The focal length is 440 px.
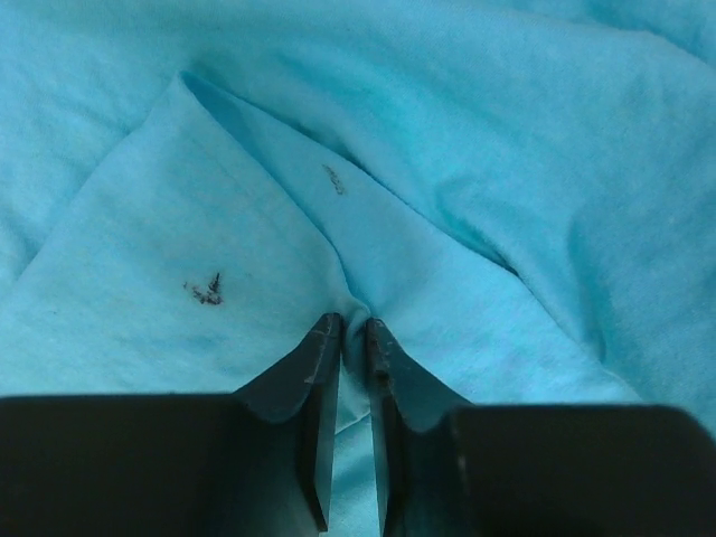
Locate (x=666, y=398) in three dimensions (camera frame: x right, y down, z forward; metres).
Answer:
(0.104, 0.043, 0.146)

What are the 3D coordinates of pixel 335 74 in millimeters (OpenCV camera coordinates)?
(-7, -55, 121)

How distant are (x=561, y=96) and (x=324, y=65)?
6.6 centimetres

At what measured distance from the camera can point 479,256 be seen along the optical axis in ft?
0.447

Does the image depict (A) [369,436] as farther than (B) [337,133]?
Yes

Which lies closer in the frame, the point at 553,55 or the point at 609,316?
the point at 553,55

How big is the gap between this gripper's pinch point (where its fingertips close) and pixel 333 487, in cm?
5.6

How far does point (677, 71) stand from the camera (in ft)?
0.369

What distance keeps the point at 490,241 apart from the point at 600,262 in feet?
0.113

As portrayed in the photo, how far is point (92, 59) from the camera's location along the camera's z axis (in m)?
0.117

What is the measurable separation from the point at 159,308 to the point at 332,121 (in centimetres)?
7.7

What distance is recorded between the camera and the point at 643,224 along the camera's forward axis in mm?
129

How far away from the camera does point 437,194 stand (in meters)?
0.133

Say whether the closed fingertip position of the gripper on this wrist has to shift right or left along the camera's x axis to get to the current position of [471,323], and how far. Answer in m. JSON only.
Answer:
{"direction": "right", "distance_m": 0.039}

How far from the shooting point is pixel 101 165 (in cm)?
12.1

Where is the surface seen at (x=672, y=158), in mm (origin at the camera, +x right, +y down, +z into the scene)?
(88, -32, 121)

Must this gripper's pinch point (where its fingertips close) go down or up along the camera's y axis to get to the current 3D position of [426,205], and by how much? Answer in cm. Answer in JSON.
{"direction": "up", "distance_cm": 4.0}

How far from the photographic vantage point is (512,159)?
0.129m

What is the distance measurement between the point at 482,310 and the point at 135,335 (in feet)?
0.364

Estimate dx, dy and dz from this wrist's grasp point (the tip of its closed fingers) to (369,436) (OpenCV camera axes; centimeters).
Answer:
(0.5, 3.8, 0.2)

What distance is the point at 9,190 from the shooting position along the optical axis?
12.3 cm

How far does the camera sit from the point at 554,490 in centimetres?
3.0

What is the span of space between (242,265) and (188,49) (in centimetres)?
6.1

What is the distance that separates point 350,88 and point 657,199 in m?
0.095

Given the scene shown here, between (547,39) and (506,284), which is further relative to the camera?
(506,284)
